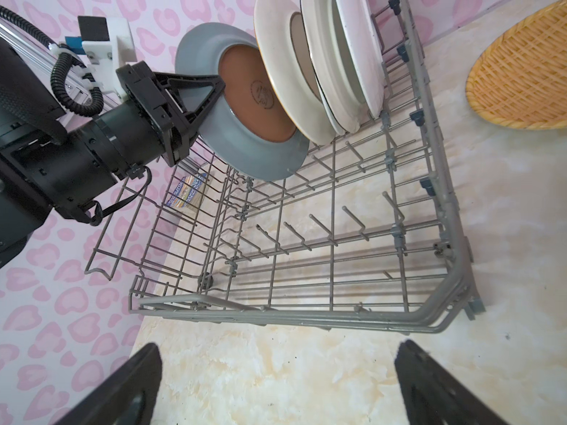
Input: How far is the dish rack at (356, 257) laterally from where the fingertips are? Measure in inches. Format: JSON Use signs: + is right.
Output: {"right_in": 4.5}
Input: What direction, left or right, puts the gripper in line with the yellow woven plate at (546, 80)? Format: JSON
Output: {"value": "right"}
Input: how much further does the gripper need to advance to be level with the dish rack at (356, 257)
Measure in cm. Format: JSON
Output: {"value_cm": 21.3}
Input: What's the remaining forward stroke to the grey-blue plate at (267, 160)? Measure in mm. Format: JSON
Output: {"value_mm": 264}
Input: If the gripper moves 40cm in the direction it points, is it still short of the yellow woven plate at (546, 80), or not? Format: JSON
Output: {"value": false}
